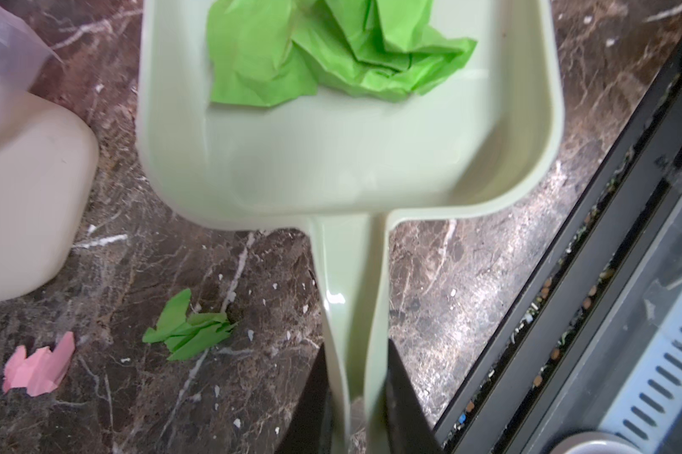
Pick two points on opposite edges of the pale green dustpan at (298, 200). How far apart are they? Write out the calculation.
Physical size ~ 9.2 cm
Edges: (165, 200), (515, 200)
Size in pixels = 515 - 165 = 350 px
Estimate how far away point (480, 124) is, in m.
0.102
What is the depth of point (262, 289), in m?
0.261
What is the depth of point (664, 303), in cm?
21.6
